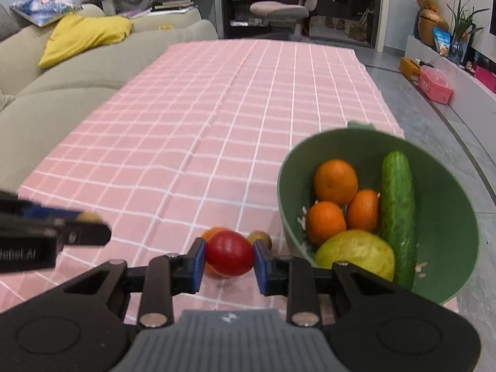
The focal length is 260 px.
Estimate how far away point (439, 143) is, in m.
1.018
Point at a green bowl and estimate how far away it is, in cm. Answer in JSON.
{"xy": [448, 214], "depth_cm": 19.1}
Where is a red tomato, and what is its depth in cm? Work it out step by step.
Location: (229, 254)
Edges: (230, 229), (230, 277)
Size in pixels = 277 - 229 = 48 px
Physical size ~ 2.6 cm
Distance from the camera = focal length * physical size / size in pixels = 260 * 2.6 / 48 = 14.1 cm
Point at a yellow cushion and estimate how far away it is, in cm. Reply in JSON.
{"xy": [85, 36], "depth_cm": 92.7}
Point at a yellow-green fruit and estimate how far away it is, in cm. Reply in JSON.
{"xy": [355, 254], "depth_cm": 16.5}
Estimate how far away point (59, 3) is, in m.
0.902
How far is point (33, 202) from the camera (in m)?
0.155
